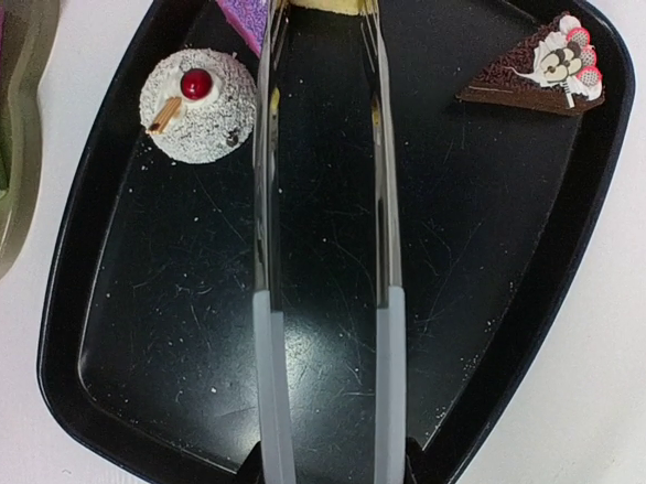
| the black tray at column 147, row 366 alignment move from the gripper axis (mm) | left by 106, then down by 46 |
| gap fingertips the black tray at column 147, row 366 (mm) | 143 |
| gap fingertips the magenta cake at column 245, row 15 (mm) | 169 |
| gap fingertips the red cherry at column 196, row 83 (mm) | 140 |
